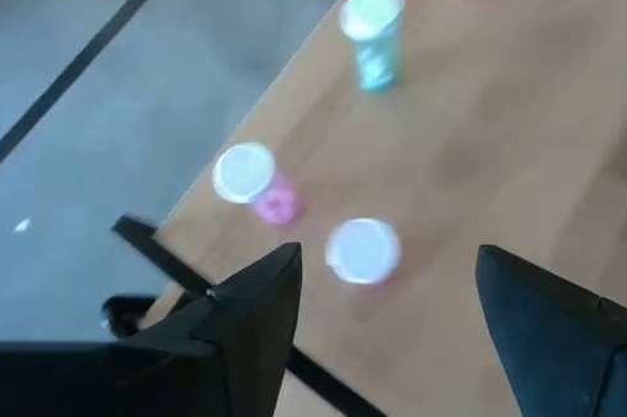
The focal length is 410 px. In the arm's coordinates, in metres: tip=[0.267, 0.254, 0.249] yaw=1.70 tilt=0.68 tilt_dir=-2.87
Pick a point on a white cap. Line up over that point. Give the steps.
White cap: pixel (362, 253)
Spot straight below the gripper: (404, 297)
Offset right in the picture ≈ -0.016 m
Offset up in the picture ≈ 0.012 m
Picture right, in the arm's axes = (cos(yaw), sin(yaw)) = (cos(1.70), sin(1.70)) = (-0.129, 0.992)
Picture up, in the arm's axes = (-sin(yaw), cos(yaw)) = (-0.992, -0.129)
Move = offset right * picture right + offset up * picture up = -0.016 * (-0.129, 0.992) + 0.012 * (-0.992, -0.129) = (-0.010, -0.017) m
Target = tip + move = (0.267, 0.254) + (-0.010, -0.017) = (0.257, 0.237) m
Length of the move = sqrt((-0.010)^2 + (-0.017)^2) = 0.01972 m
Lined up before moving (within 0.02 m)? 0.01972 < 0.02, so yes
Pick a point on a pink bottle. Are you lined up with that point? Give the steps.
Pink bottle: pixel (249, 182)
Spot straight below the gripper: (404, 297)
Offset right in the picture ≈ -0.064 m
Offset up in the picture ≈ 0.045 m
Picture right, in the arm's axes = (cos(yaw), sin(yaw)) = (cos(1.70), sin(1.70)) = (-0.129, 0.992)
Picture up, in the arm's axes = (-sin(yaw), cos(yaw)) = (-0.992, -0.129)
Move = offset right * picture right + offset up * picture up = -0.064 * (-0.129, 0.992) + 0.045 * (-0.992, -0.129) = (-0.036, -0.069) m
Target = tip + move = (0.267, 0.254) + (-0.036, -0.069) = (0.231, 0.185) m
Length of the move = sqrt((-0.036)^2 + (-0.069)^2) = 0.078 m
Lined up (within 0.02 m)? 0.078 >= 0.02, so no
